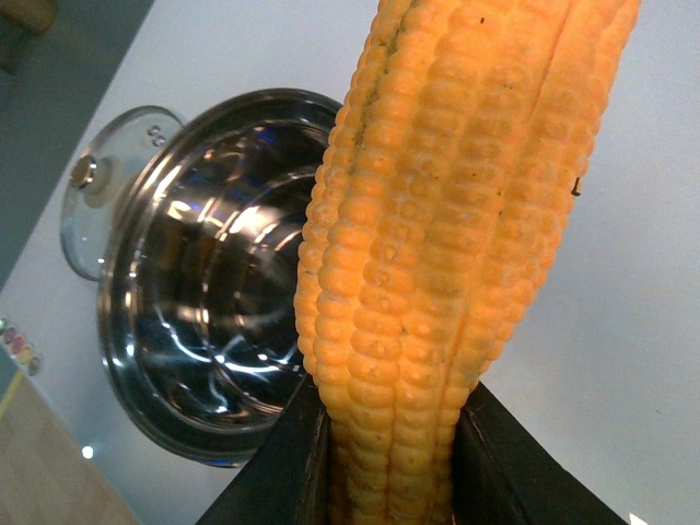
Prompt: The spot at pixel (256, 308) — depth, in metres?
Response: 0.390m

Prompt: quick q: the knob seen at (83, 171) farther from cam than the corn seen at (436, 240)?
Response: Yep

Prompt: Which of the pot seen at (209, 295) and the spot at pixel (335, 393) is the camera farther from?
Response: The pot seen at (209, 295)

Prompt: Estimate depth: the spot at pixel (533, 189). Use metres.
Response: 0.069m

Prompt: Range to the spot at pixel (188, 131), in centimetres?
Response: 33.3cm

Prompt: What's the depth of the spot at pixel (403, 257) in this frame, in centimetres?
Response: 7.0cm

